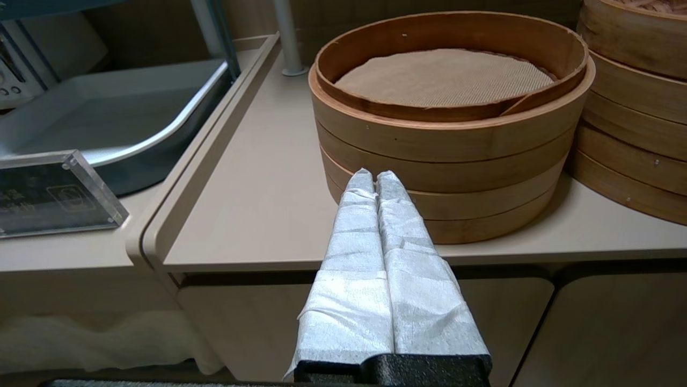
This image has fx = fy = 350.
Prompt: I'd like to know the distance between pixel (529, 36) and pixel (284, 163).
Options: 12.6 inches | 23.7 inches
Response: 12.6 inches

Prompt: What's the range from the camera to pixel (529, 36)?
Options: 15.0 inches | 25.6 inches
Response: 15.0 inches

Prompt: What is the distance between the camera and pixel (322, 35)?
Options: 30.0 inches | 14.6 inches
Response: 30.0 inches

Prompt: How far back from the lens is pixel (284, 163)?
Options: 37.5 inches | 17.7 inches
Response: 17.7 inches

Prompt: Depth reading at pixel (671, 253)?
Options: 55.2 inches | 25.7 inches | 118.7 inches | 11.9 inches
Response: 11.9 inches

